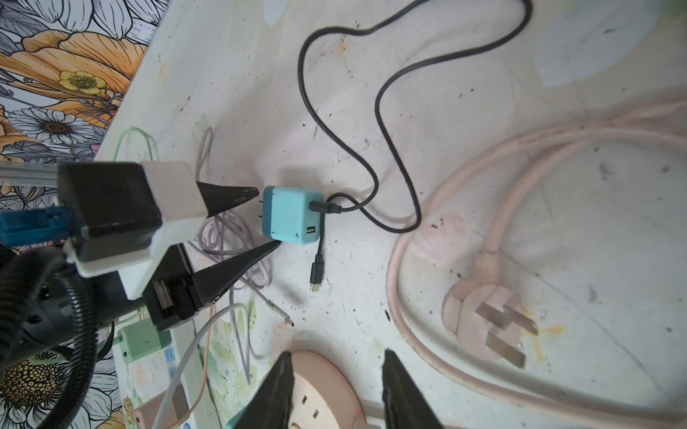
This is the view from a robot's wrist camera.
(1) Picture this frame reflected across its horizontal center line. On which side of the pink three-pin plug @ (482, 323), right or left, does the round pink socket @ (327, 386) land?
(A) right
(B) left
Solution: (B)
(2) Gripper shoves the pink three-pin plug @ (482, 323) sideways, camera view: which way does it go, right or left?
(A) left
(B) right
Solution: (B)
